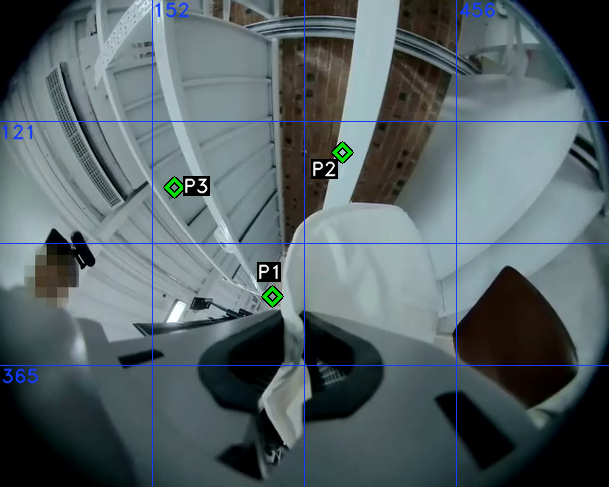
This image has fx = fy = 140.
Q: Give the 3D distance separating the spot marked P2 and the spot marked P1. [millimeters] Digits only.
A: 1582
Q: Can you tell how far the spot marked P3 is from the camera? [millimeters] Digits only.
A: 629
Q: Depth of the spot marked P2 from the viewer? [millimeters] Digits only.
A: 216
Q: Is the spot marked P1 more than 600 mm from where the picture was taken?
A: Yes.
